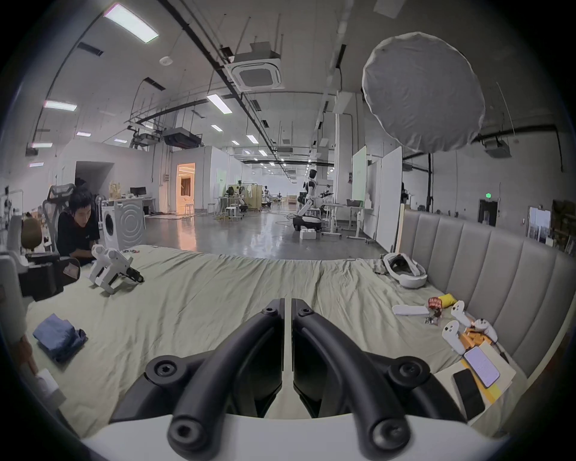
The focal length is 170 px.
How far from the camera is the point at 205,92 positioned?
363.7 cm

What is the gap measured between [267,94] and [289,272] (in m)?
6.936

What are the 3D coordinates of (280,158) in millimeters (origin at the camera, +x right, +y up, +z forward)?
(-318, 3243, 7212)

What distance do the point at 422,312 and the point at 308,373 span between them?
26.00 inches

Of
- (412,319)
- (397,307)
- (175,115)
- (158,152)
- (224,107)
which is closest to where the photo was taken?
(412,319)

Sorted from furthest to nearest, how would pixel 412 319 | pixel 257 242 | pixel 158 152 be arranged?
pixel 158 152
pixel 257 242
pixel 412 319

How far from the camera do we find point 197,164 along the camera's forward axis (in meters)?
6.280

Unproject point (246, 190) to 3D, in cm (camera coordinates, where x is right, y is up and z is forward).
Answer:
(-170.7, 168.0, 680.4)

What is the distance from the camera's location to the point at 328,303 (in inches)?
22.85

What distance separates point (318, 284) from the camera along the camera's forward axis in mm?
717

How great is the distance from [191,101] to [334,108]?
451.3 centimetres

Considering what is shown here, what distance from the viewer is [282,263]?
0.951 metres

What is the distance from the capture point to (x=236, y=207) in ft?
18.590

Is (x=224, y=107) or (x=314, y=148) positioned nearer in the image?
(x=224, y=107)

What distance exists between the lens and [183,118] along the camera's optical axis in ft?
16.444

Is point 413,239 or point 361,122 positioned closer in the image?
point 413,239

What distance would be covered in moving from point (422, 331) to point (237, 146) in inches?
329.00

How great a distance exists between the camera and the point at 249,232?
13.030 ft

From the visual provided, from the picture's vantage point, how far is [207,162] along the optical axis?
247.51 inches

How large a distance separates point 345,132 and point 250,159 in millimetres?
4171

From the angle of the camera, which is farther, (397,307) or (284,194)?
(284,194)

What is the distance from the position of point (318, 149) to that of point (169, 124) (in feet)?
21.199

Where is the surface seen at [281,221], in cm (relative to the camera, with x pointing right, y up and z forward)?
(-20.2, 28.4, 530.9)
